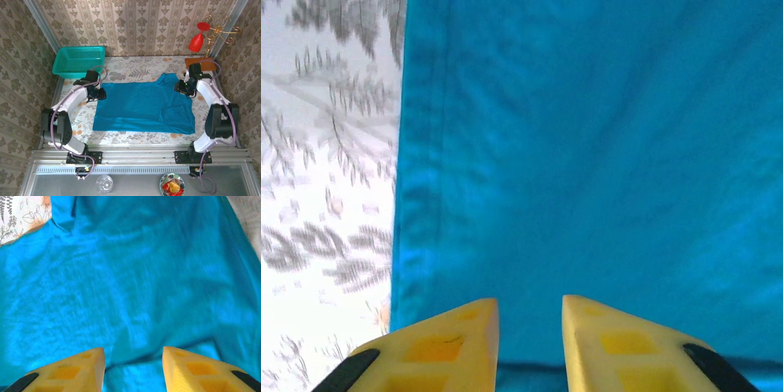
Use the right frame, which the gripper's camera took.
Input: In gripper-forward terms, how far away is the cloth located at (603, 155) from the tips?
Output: 0.109 meters
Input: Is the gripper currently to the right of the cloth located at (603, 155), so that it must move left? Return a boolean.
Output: false
